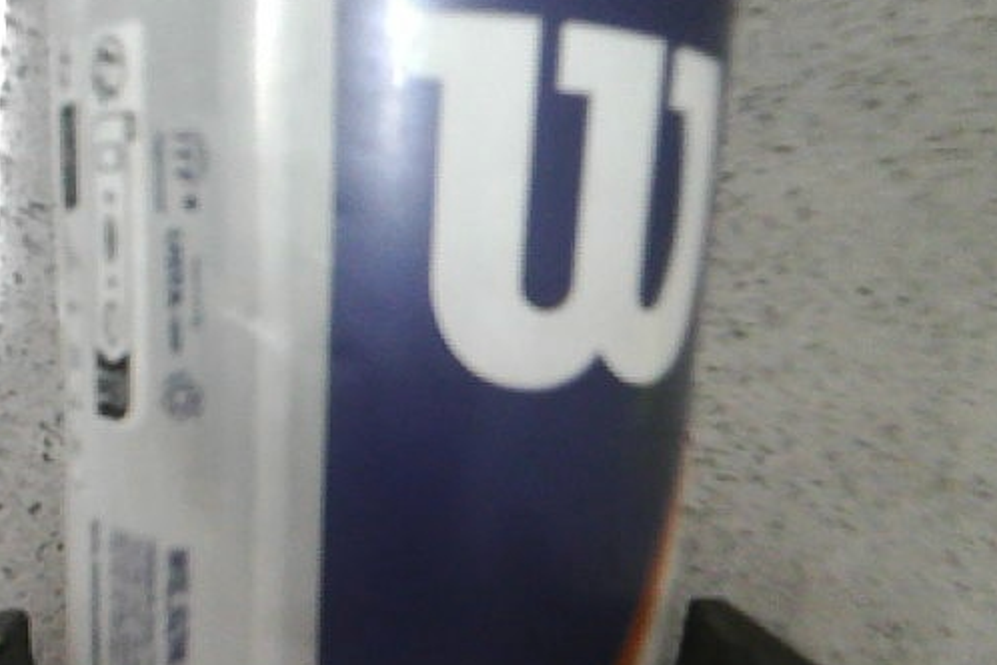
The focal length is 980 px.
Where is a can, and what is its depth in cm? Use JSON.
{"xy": [385, 199], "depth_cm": 7.5}
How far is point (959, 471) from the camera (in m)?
0.187
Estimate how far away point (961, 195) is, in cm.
17.7
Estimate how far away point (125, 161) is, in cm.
8.3
